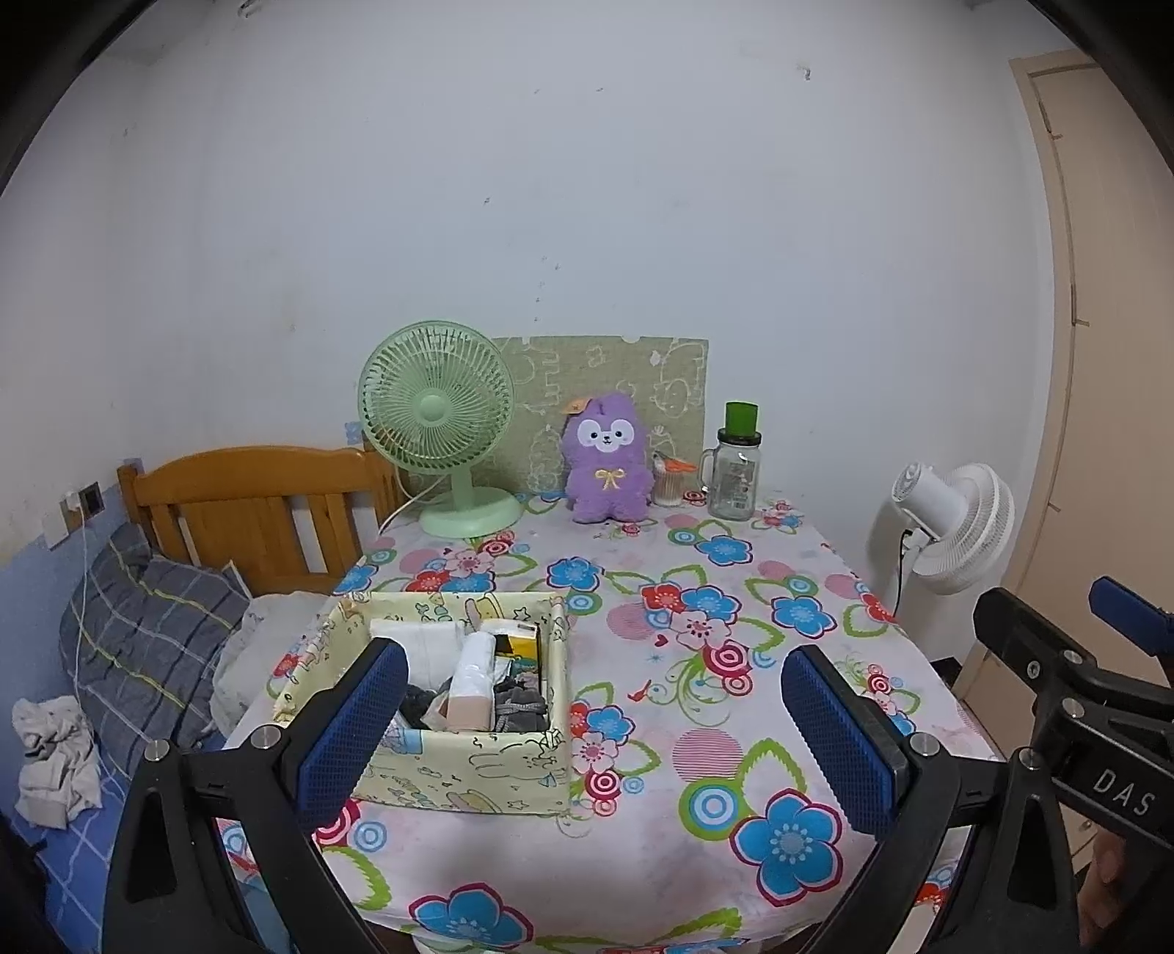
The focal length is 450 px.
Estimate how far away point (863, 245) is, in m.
0.650
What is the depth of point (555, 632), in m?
0.318
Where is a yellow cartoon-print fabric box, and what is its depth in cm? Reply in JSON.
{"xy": [511, 773], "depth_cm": 23.7}
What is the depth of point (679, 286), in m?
0.702
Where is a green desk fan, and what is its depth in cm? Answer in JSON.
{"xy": [438, 385], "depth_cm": 54.1}
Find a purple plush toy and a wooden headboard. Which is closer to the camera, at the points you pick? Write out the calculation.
Purple plush toy: at (609, 481), depth ~ 69.5 cm
Wooden headboard: at (230, 494), depth ~ 77.8 cm
Depths: 69.5 < 77.8
Closer: purple plush toy
